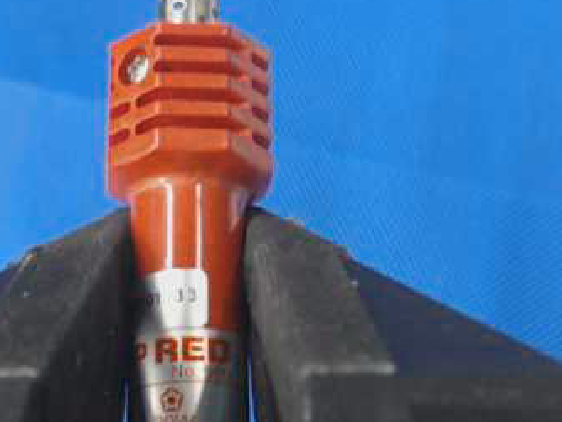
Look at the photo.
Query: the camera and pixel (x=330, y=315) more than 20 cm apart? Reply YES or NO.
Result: NO.
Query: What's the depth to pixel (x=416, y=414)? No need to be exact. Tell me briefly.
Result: Estimated at 8 cm.
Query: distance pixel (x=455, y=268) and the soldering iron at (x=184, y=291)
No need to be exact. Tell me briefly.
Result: Roughly 11 cm in a straight line.
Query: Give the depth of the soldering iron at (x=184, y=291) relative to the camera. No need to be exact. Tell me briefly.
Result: It's roughly 14 cm from the lens.
